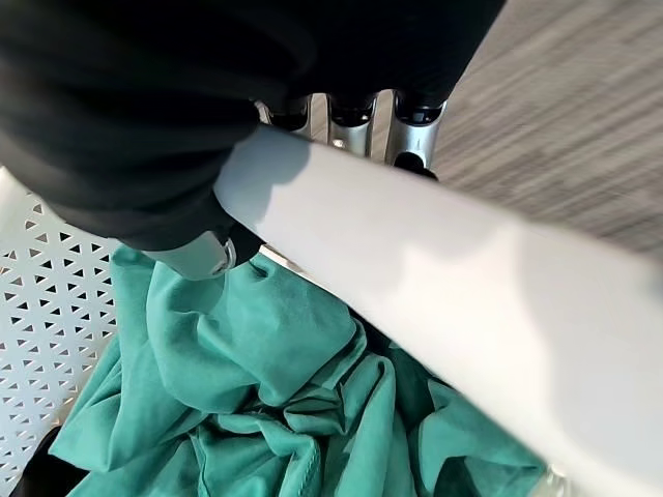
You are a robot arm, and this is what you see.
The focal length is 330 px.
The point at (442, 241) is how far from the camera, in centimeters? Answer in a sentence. The point at (442, 241) is at a depth of 5.8 centimeters.
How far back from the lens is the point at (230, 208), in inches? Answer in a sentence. From where the picture was taken, the point at (230, 208) is about 3.4 inches away.
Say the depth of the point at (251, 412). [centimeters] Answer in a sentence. The estimated depth of the point at (251, 412) from the camera is 15.2 centimeters.
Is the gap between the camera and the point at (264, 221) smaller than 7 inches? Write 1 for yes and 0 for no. 1
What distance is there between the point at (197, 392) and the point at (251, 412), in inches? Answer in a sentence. From the point at (197, 392) to the point at (251, 412) it is 1.0 inches.
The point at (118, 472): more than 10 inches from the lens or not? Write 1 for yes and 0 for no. 0
